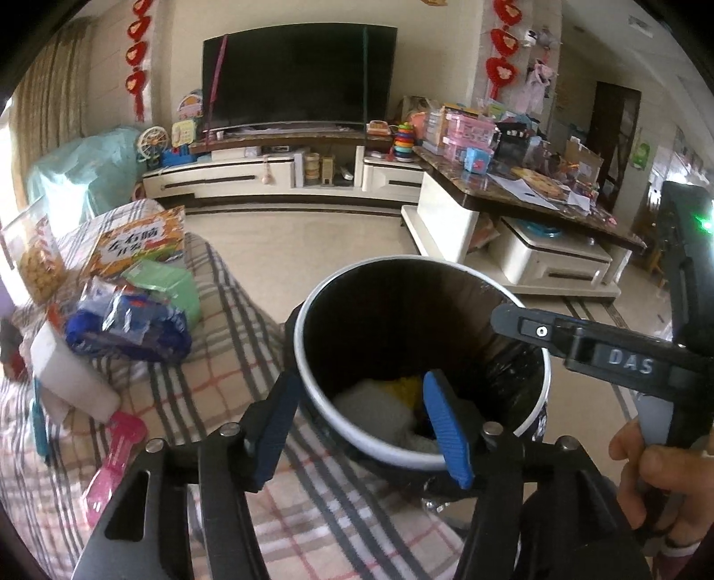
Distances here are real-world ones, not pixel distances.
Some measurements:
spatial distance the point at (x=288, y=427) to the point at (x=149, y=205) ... 23.3 in.
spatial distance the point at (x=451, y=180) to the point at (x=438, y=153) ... 13.6 in.
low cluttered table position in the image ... (x=513, y=209)
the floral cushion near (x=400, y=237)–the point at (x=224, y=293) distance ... Can't see any floral cushion.
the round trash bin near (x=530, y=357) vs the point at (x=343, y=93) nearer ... The round trash bin near (x=530, y=357).
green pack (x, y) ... (x=165, y=285)
